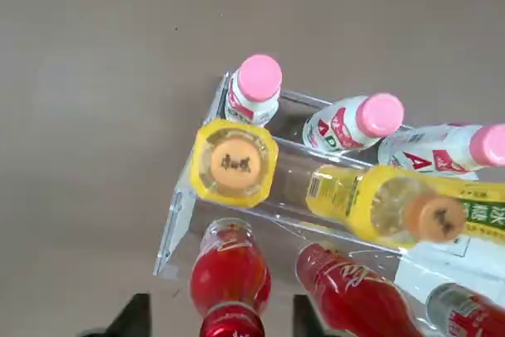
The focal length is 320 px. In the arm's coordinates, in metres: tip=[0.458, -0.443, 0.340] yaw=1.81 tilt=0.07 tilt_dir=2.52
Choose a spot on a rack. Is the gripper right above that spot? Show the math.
Rack: pixel (174, 229)
Spot straight below the gripper: (223, 305)
Gap right in the image ~ -0.044 m
Gap up in the image ~ 0.016 m
Image right, in the arm's axes = (cos(yaw), sin(yaw)) = (cos(1.81), sin(1.81)) = (-0.237, 0.972)
Image up, in the arm's axes = (-sin(yaw), cos(yaw)) = (-0.972, -0.237)
Move = gap right * image right + gap up * image up = -0.044 * (-0.237, 0.972) + 0.016 * (-0.972, -0.237) = (-0.005, -0.047) m
Target = tip + move = (0.458, -0.443) + (-0.005, -0.047) = (0.453, -0.490) m
Length of the move = sqrt((-0.005)**2 + (-0.047)**2) = 0.047 m
Lined up (within 0.02 m)? 0.047 >= 0.02, so no
